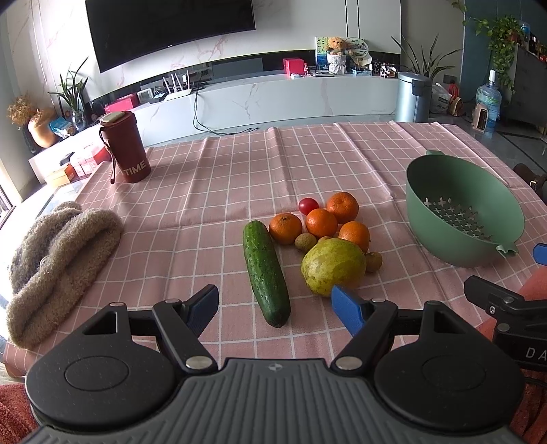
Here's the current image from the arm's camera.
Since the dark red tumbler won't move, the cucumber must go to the left in the image to meet it.
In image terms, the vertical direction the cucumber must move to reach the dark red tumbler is up.
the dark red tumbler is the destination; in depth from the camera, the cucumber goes farther
